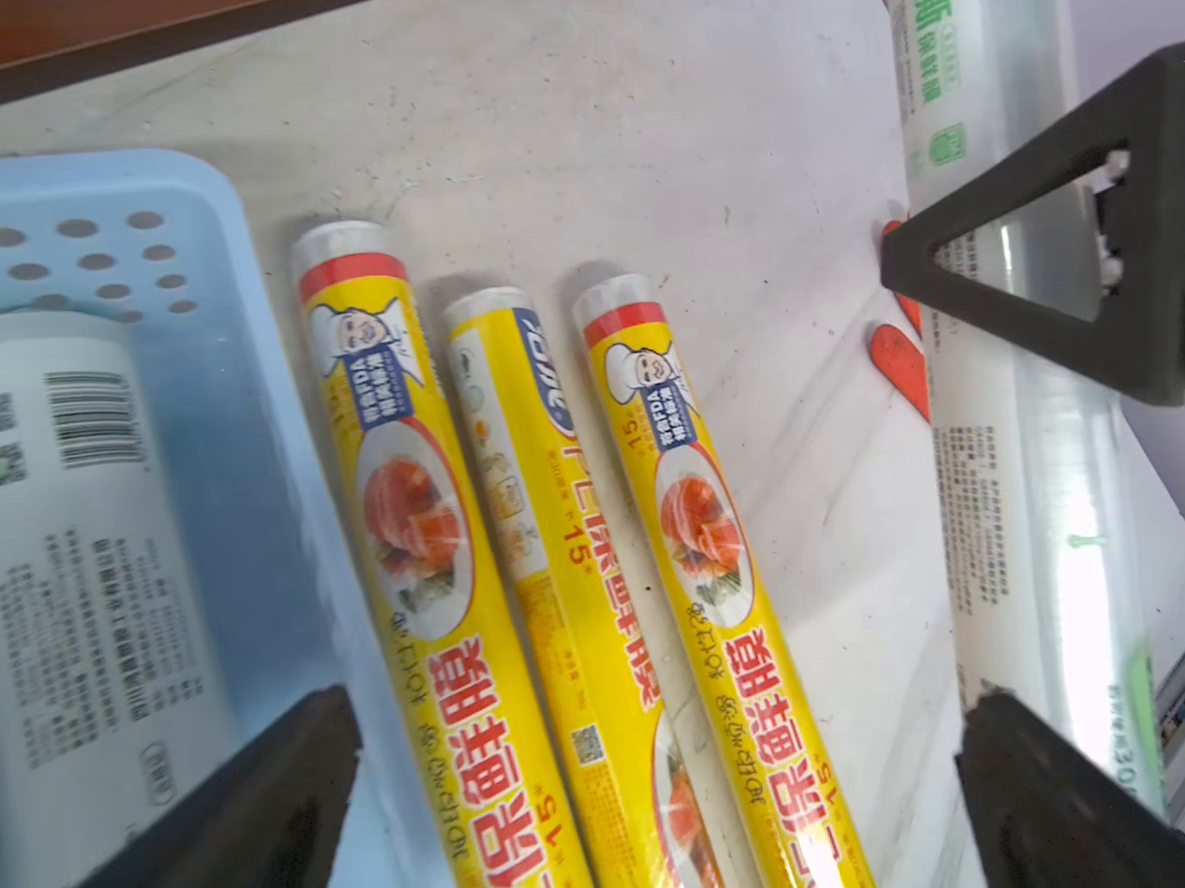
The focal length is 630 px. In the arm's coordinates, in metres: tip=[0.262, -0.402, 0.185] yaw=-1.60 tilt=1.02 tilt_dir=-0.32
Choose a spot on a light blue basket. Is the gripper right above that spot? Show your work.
Light blue basket: pixel (93, 218)
Spot straight below the gripper: (495, 727)
Offset right in the image ≈ -0.130 m
Offset up in the image ≈ 0.113 m
Image right, in the arm's axes = (cos(yaw), sin(yaw)) = (cos(-1.60), sin(-1.60)) = (-0.029, -1.000)
Image up, in the arm's axes = (-sin(yaw), cos(yaw)) = (1.000, -0.029)
Move = offset right × image right + offset up × image up = -0.130 × (-0.029, -1.000) + 0.113 × (1.000, -0.029) = (0.117, 0.127) m
Target = tip + move = (0.262, -0.402) + (0.117, 0.127) = (0.379, -0.275) m
Length of the move = √(0.117² + 0.127²) = 0.173 m
Lined up (within 0.02 m)? 0.173 ≥ 0.02, so no
